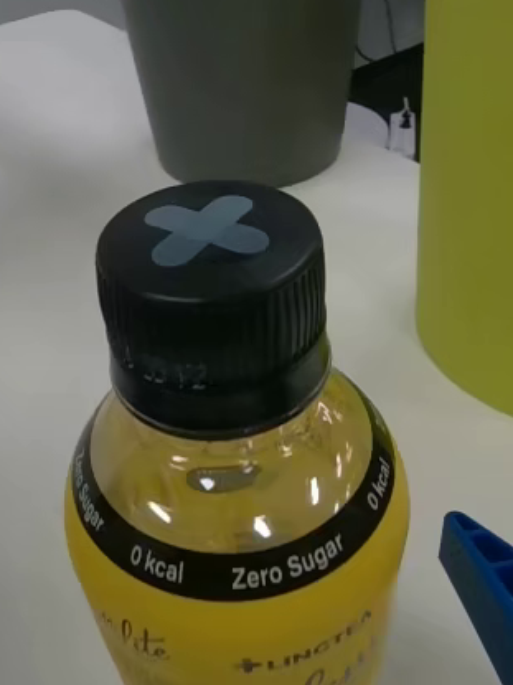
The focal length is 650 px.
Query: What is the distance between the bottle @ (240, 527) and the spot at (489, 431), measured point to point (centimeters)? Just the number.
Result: 26.0
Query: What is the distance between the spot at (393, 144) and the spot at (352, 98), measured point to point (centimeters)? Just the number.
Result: 47.1
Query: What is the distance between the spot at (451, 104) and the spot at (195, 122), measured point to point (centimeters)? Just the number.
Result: 25.2
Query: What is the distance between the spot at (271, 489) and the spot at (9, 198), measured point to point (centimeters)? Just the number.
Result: 49.7
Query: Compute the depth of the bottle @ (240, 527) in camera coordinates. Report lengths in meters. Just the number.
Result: 0.093
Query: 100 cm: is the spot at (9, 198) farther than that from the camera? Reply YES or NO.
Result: NO
